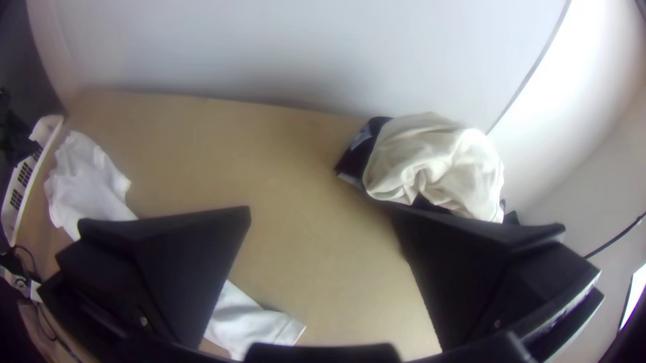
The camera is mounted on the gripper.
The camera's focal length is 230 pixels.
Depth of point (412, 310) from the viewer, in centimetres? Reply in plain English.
Seen from the camera, point (412, 310) lies at a depth of 30.9 cm.
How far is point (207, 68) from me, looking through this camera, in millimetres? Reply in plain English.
Measured from the camera, point (207, 68) is 604 mm away.
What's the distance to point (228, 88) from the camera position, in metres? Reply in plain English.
In this image, the depth of point (228, 88) is roughly 0.660 m.
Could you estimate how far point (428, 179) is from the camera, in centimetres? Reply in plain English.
Seen from the camera, point (428, 179) lies at a depth of 30.1 cm.
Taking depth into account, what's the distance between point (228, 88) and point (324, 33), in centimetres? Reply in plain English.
Point (324, 33) lies at a distance from point (228, 88) of about 34.8 cm.
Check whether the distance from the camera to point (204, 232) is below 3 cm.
Nope
